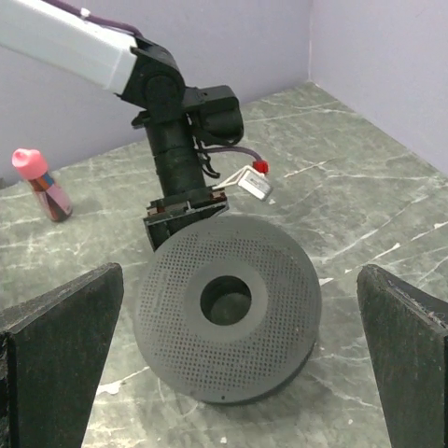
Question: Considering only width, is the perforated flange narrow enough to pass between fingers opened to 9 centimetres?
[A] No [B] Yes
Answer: [A] No

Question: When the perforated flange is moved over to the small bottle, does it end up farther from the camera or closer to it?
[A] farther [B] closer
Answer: [A] farther

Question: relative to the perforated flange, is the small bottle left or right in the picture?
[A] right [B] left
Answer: [B] left

